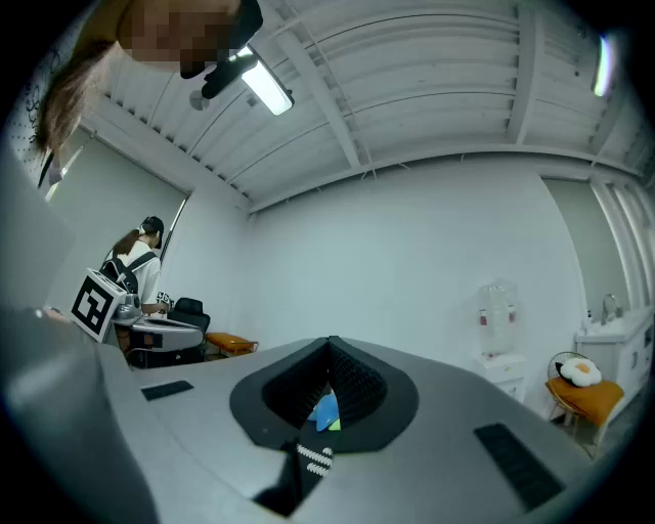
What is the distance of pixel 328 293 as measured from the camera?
4.955 ft

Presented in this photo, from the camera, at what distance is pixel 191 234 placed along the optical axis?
1603 millimetres

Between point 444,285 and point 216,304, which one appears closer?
point 444,285

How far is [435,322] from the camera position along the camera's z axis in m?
1.011

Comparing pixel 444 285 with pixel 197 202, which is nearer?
pixel 444 285

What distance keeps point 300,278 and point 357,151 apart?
1.524 m

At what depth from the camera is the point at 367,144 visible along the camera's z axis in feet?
4.525

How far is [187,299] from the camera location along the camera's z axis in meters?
1.355

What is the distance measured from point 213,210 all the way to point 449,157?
308.9cm

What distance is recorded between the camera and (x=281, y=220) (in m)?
2.200

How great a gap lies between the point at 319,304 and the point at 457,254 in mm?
1346

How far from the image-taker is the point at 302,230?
193.4 centimetres

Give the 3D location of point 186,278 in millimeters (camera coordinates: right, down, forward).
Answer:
(-1774, 219, 1521)

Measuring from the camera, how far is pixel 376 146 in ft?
4.545

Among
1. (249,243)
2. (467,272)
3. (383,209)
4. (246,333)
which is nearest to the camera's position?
(467,272)

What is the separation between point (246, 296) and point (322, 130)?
89.44 inches

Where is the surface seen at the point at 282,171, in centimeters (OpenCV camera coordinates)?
(-60.3, -116.8, 180.5)

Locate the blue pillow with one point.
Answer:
[325, 411]
